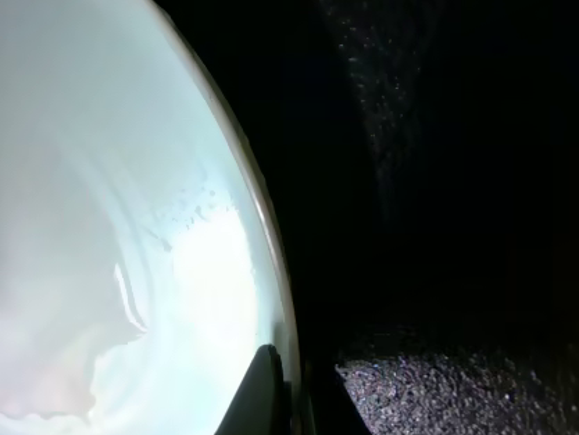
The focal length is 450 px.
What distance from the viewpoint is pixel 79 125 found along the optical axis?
0.319 ft

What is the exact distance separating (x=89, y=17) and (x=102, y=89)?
1.4 centimetres

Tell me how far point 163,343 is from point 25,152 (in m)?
0.06

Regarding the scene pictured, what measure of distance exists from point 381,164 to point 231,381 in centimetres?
5.9

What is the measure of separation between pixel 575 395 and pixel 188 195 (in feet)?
0.29

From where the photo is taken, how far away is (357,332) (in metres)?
0.10

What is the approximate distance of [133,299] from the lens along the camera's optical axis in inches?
4.16

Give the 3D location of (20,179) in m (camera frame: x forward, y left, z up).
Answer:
(0.106, 0.065, 0.009)

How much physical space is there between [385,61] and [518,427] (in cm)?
8.0

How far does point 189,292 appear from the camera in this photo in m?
0.10

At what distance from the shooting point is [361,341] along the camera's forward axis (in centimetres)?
10.0

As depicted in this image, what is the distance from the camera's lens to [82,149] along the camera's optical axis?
99 millimetres

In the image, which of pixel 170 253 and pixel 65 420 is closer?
pixel 170 253

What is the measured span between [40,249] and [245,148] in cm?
6.0

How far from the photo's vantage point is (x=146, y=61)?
0.09 metres

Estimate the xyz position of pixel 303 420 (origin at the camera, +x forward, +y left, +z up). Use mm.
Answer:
(68, -2, -31)

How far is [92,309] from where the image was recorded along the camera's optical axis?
110 mm

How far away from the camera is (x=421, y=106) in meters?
0.08

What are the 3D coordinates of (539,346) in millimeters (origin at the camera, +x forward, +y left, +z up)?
(89, -49, -25)

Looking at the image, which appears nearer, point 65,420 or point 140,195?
point 140,195

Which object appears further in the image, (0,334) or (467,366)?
(0,334)
